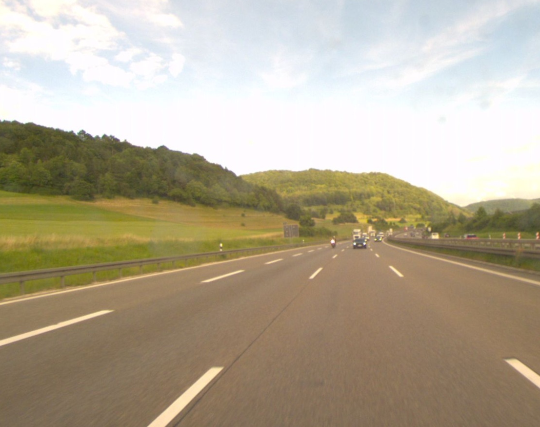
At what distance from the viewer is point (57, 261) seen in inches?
1061

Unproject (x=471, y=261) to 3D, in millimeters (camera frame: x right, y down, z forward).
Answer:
(11214, 2614, 22859)

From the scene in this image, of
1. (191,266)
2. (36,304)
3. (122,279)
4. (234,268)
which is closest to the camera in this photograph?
(36,304)

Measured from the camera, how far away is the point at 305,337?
7.39 metres

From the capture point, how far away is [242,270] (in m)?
23.3

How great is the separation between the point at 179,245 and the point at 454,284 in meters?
35.6

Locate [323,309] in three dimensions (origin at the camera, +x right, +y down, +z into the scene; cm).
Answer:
(132, 224, 1018)

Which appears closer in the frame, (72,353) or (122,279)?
(72,353)

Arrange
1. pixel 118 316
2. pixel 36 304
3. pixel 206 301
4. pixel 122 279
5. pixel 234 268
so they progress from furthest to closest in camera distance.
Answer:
pixel 234 268
pixel 122 279
pixel 36 304
pixel 206 301
pixel 118 316

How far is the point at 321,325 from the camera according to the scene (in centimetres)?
836

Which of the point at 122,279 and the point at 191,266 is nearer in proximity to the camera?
the point at 122,279

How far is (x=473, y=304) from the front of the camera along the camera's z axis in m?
9.45

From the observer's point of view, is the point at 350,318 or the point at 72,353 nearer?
the point at 72,353

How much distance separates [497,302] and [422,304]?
1.77m

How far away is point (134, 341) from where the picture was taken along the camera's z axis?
7.90 m

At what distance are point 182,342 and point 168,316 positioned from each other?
2.78 meters

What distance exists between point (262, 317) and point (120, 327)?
2765 millimetres

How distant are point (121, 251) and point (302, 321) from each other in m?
28.0

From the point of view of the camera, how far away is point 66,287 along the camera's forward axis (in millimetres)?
18248

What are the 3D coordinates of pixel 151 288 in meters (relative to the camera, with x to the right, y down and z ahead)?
(-3.97, 2.69, 16.44)

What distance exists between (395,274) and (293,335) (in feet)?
36.6

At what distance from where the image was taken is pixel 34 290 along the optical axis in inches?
688

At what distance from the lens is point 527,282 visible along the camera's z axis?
12.8 metres
